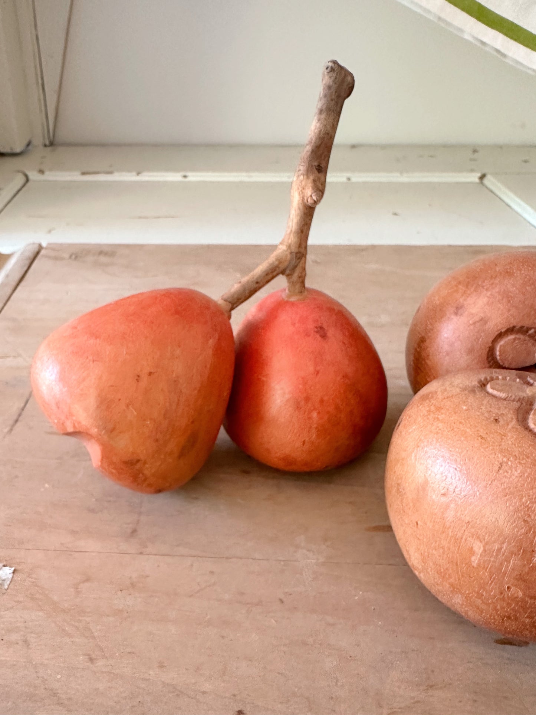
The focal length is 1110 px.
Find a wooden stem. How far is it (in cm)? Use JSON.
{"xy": [302, 194], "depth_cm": 39.7}
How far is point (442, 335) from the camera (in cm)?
40.7
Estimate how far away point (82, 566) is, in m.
0.387
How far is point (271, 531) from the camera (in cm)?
39.9
